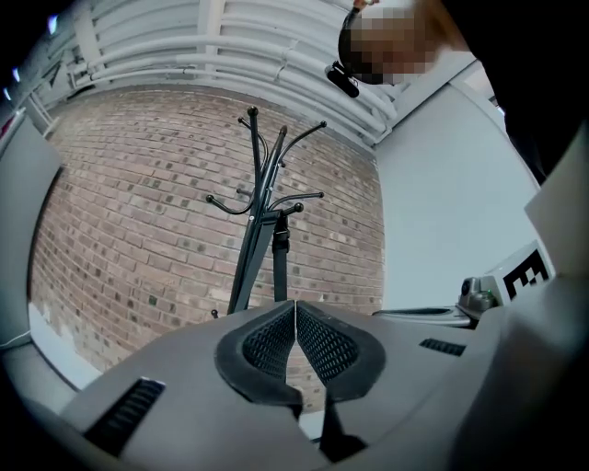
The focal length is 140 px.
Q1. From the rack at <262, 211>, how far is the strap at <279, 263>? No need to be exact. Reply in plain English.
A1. The distance of the rack at <262, 211> from the strap at <279, 263> is about 14 centimetres.

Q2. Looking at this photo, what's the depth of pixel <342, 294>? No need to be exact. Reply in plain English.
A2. Measured from the camera, pixel <342, 294> is 73 centimetres away.

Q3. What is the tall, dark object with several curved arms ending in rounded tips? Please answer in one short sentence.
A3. It is a coat rack.

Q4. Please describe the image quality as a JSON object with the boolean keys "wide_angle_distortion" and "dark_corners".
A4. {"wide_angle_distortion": true, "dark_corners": true}

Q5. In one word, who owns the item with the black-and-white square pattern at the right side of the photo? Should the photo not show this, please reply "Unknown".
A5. Unknown

